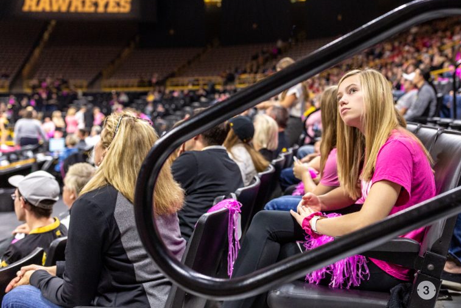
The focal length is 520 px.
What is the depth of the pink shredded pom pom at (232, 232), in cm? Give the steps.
Opposite edges: (209, 209), (231, 276)
Actual size ≈ 24.7 cm
Apparent size = sqrt((231 - 209)^2 + (276 - 209)^2) = 71 px
Depth = focal length * actual size / apparent size = 520 * 24.7 / 71 = 180.9 cm
